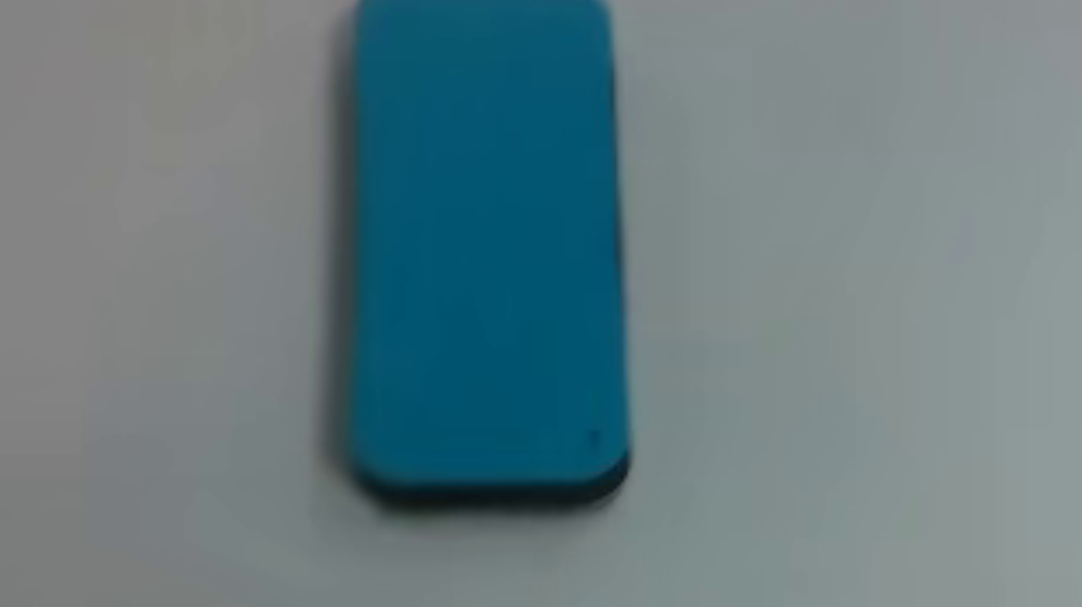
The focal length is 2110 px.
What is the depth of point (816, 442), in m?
0.42
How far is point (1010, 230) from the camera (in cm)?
44.9
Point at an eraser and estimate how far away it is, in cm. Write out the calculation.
Pixel: (483, 237)
Edges: (348, 241), (622, 241)
Span in the image = 622 - 348 = 274 px
True span ≈ 5.2 cm
Distance = focal length * true span / span in the image = 2110 * 5.2 / 274 = 40.0 cm
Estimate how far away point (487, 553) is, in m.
0.40
